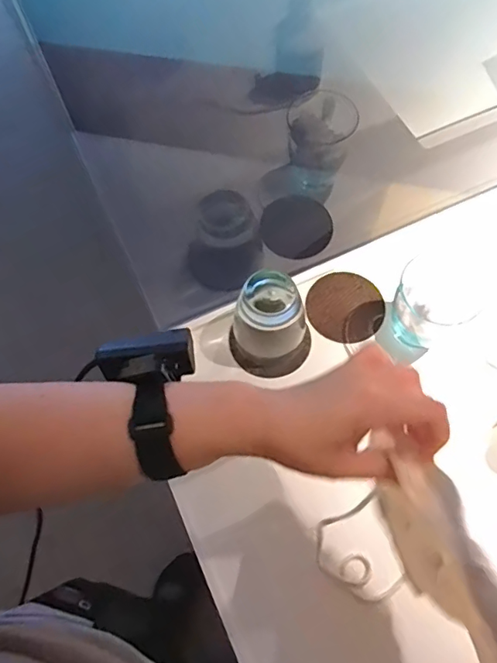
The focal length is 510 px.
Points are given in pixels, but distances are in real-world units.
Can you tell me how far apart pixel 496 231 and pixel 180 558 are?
0.962 metres

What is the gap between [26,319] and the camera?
0.608 m

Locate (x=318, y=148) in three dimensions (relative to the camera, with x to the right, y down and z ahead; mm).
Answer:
(85, -221, 616)

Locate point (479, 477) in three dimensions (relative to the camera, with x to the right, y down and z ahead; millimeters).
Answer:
(247, 156, 546)

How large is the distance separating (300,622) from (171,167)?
18.58 inches

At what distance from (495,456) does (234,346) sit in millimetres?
313

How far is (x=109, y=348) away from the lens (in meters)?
0.381

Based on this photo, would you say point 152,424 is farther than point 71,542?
No

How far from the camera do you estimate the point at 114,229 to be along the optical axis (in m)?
0.554

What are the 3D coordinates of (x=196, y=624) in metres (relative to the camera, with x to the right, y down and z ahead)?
(-0.114, 0.639, 1.112)

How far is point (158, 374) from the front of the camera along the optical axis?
1.188ft

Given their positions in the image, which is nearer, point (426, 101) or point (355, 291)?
point (355, 291)

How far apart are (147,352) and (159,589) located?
38.32 inches

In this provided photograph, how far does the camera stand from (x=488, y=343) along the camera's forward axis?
0.599m

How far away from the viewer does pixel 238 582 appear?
51.6 cm

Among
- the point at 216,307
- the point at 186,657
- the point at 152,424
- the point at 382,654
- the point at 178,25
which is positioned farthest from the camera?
the point at 186,657

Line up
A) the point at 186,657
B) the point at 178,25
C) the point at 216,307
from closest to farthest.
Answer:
1. the point at 216,307
2. the point at 178,25
3. the point at 186,657

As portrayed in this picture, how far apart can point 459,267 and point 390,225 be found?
10.4 cm

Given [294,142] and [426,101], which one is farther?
[426,101]

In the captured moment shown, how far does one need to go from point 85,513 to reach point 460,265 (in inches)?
37.07

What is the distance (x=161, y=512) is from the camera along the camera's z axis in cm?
118.2

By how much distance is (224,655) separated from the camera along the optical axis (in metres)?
1.074

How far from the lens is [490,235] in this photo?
2.194 ft
